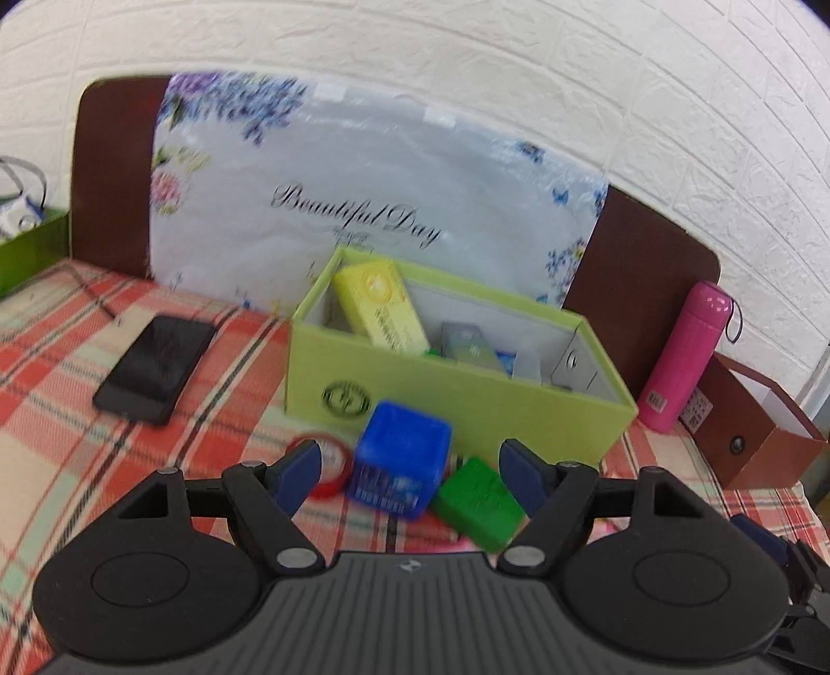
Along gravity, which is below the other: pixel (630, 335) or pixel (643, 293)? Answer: Pixel (630, 335)
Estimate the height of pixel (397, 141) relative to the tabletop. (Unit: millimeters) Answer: Approximately 205 millimetres
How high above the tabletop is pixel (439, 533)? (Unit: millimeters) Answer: Approximately 0 millimetres
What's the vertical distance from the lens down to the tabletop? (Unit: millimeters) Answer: Approximately 227 millimetres
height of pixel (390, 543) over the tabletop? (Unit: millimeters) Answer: Approximately 0 millimetres
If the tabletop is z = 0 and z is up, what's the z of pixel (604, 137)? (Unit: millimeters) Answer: Approximately 285 millimetres
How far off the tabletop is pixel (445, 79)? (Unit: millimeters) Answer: Approximately 281 millimetres
